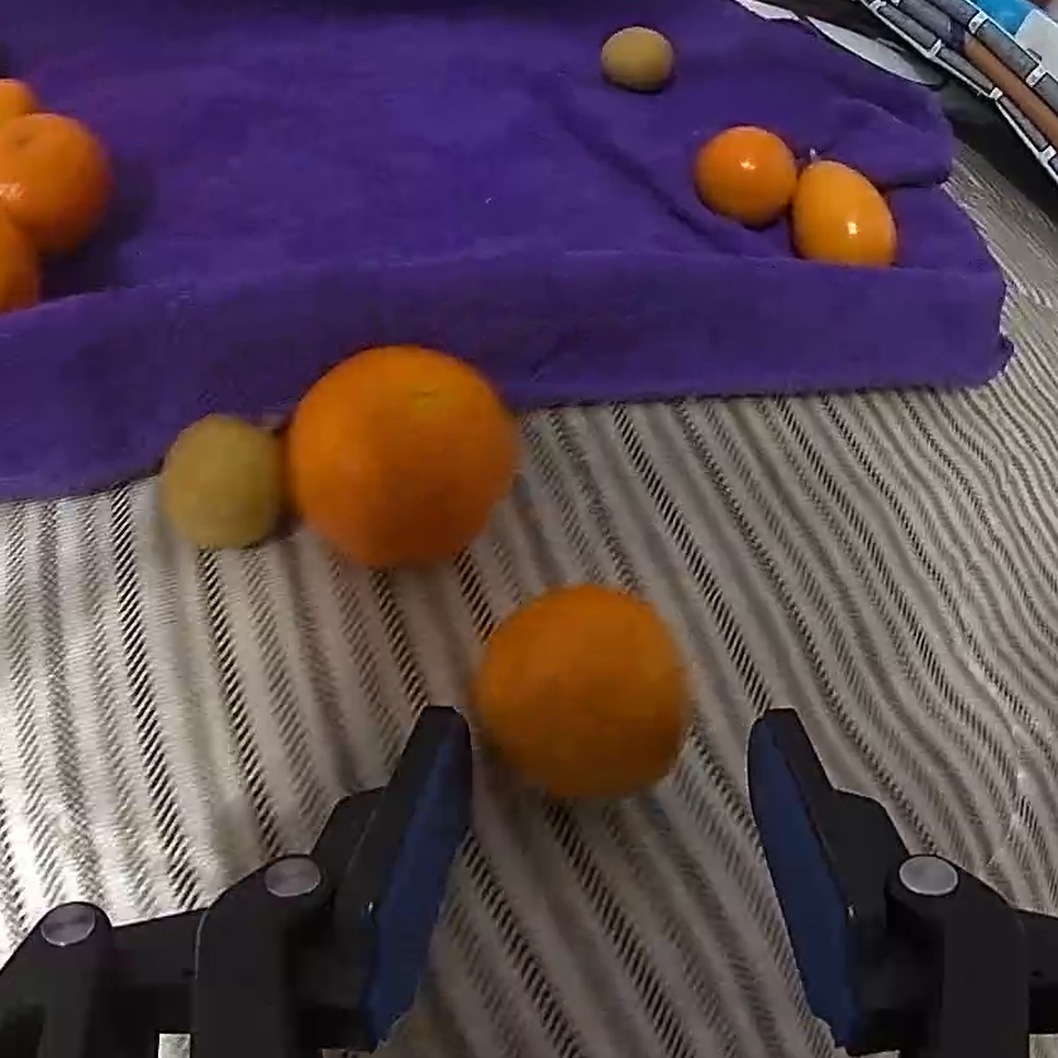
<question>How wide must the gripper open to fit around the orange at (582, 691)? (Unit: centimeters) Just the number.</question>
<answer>3</answer>
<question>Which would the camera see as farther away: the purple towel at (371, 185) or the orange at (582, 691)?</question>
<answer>purple towel</answer>
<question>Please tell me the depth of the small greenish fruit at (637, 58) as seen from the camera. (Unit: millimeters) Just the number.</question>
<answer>255</answer>
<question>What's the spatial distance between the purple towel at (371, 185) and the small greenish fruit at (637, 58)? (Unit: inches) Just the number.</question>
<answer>5</answer>
